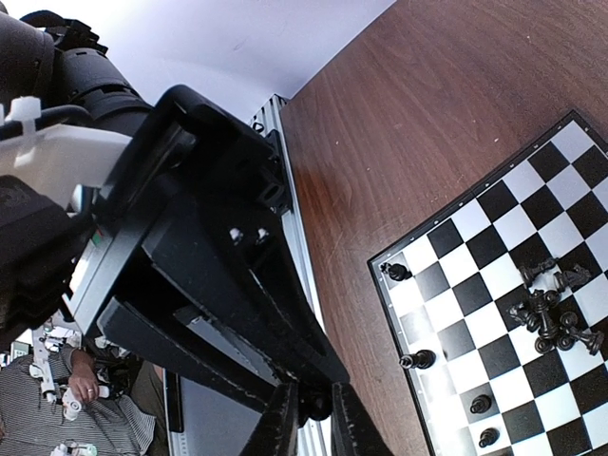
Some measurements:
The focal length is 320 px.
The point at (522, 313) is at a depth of 21.5 cm.
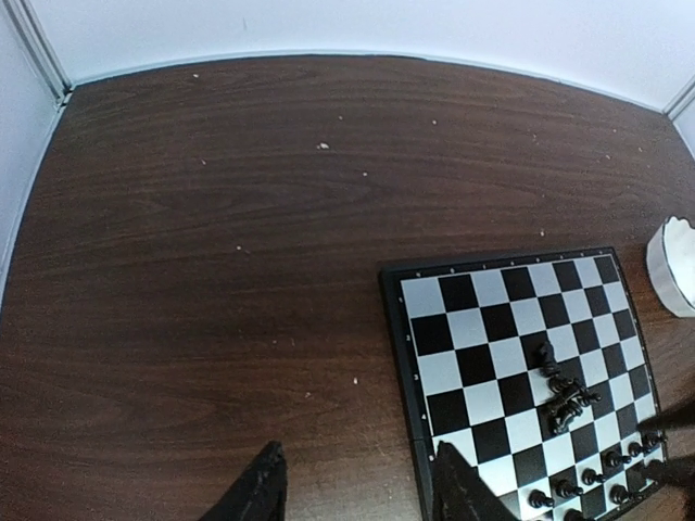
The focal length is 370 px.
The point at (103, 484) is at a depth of 21.7 cm.
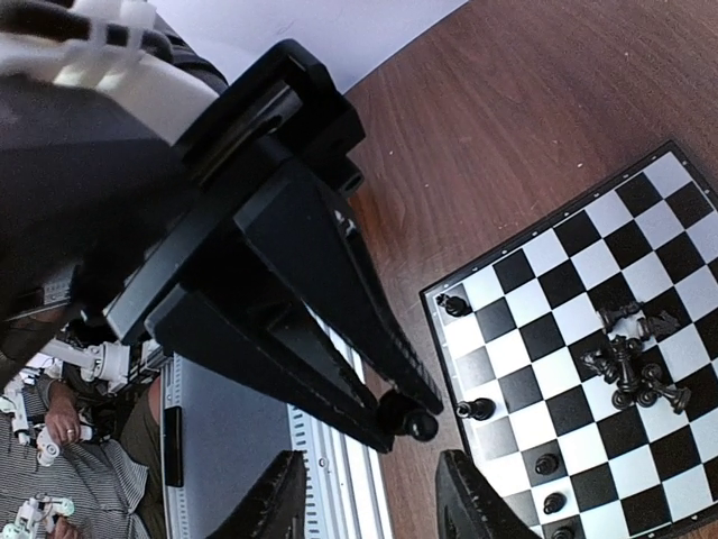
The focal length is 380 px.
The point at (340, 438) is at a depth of 38.8 cm.
